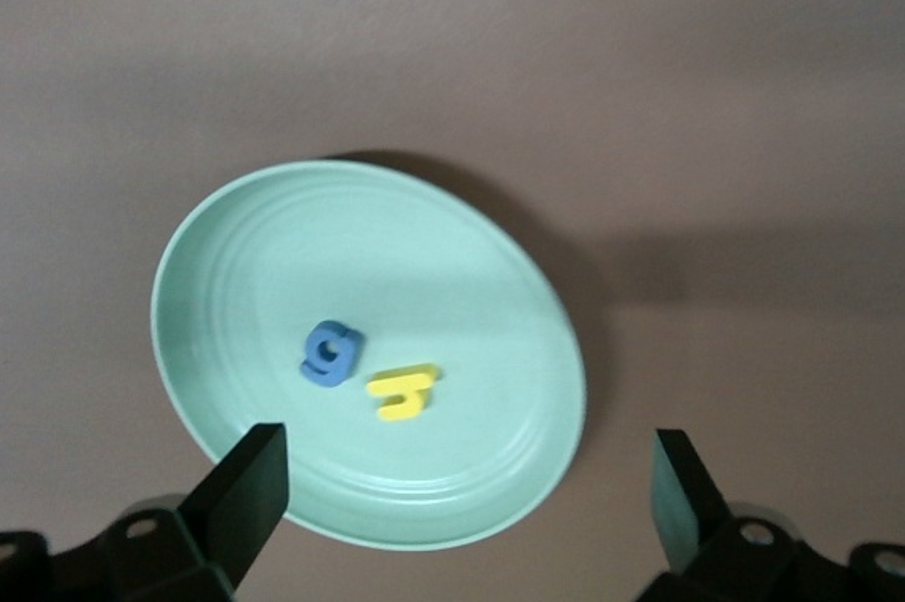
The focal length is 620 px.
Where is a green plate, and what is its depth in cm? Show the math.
Pixel: (293, 246)
Edges: (189, 216), (550, 491)
Size in pixels = sqrt((550 - 189)^2 + (491 - 216)^2) = 454 px
True size: about 19.5 cm
Depth = focal length * true size / size in pixels = 620 * 19.5 / 454 = 26.6 cm
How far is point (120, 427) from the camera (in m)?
0.35
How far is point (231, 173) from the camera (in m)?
0.28
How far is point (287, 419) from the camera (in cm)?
31.5
